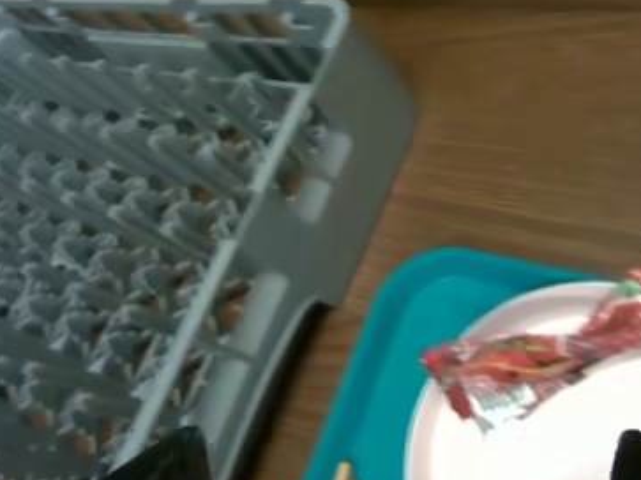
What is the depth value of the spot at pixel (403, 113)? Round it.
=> 16 inches
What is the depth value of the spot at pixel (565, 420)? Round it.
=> 11 inches
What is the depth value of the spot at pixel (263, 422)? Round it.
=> 15 inches
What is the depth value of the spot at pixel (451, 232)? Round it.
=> 14 inches
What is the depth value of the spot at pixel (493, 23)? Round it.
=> 16 inches
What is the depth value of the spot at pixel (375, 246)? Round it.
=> 15 inches
